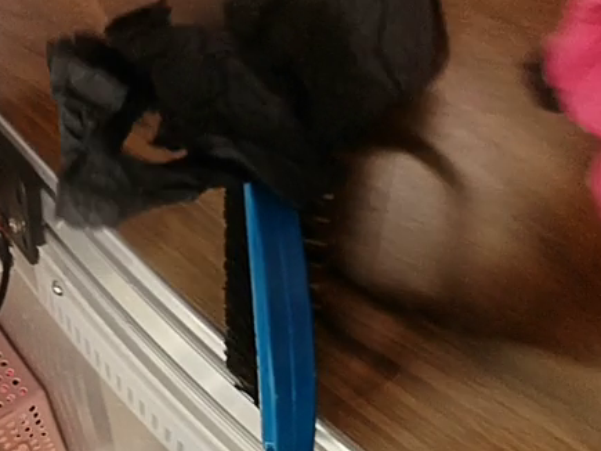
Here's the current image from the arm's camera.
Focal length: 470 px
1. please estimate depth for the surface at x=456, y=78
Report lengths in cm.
8.6 cm.
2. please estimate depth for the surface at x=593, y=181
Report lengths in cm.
7.6 cm.
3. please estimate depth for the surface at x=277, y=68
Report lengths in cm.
10.1 cm.
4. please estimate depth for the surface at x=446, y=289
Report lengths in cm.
10.4 cm.
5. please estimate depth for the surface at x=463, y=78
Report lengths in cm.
8.5 cm.
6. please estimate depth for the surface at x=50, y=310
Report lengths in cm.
29.3 cm.
